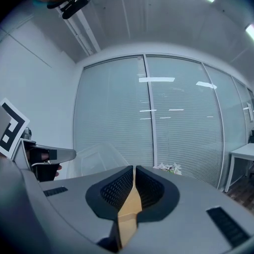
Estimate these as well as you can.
How far is the spot at (145, 85) to the spot at (105, 128), in cm? Digits only.
71.5
Which is nearer in depth, the spot at (105, 87) or the spot at (164, 154)?
spot at (164, 154)
Distance from the spot at (141, 127) to the spot at (160, 97), in cm? Digits only.
43.8
How far does the spot at (145, 85) lie from the point of view of this shot, in cm? Digits only.
84.7
